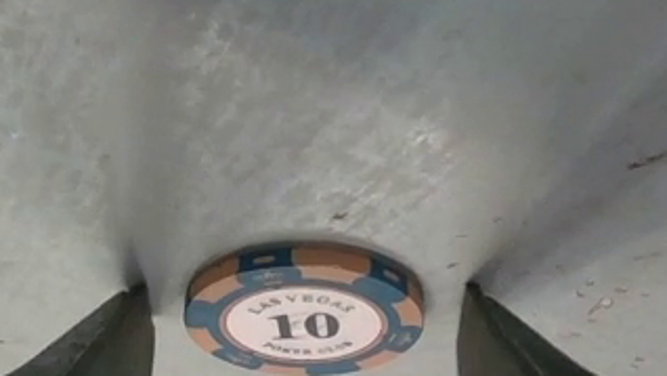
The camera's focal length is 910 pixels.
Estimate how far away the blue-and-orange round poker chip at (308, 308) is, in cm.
14.5
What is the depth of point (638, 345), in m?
0.16
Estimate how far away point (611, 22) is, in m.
0.10
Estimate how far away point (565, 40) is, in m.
0.10
